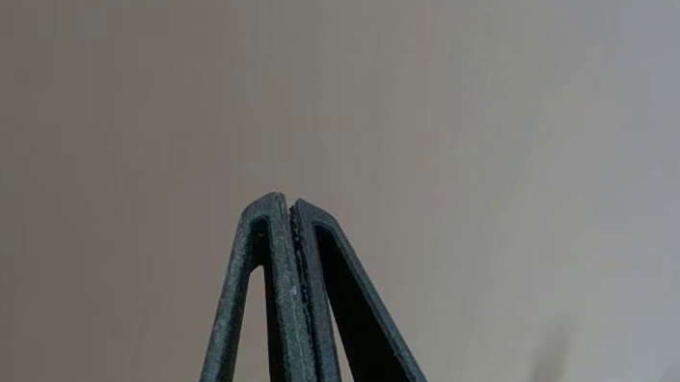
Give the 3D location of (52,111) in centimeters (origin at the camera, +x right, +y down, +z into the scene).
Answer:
(-14.0, -3.9, 29.0)

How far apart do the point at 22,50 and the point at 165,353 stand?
20.9cm

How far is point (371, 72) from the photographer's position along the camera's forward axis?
33.7 centimetres

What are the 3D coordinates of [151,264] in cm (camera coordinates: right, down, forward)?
(-11.0, 4.3, 35.2)

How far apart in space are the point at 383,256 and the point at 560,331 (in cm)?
17.7

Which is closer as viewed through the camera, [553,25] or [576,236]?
[553,25]

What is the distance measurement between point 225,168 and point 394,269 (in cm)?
13.7

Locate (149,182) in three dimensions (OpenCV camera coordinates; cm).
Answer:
(-10.2, -0.4, 32.6)

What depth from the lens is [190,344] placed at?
1.286 ft

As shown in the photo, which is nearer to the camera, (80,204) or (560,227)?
(80,204)

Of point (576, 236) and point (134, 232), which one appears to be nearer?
point (134, 232)

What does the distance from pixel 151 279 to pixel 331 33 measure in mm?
171

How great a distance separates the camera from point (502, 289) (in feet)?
1.481

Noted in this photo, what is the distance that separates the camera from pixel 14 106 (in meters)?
0.283

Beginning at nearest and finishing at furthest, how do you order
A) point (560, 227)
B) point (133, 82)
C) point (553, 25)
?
point (133, 82)
point (553, 25)
point (560, 227)

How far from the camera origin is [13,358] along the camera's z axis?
0.352 metres

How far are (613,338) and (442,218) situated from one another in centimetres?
21.3

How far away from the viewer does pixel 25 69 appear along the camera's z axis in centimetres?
27.7

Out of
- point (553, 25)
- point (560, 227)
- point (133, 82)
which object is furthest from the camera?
point (560, 227)

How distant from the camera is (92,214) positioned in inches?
12.74

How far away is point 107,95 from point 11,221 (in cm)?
8.9

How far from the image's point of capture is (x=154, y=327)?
1.228ft

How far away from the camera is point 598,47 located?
374 mm
